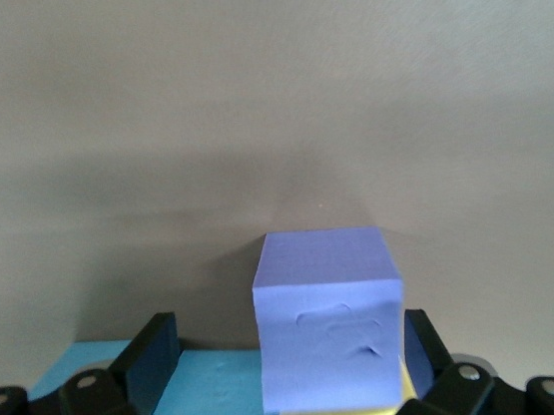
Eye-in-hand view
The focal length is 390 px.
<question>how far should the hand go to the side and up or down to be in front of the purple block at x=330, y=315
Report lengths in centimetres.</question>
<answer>Go 1.6 cm right and 0.7 cm up.</answer>
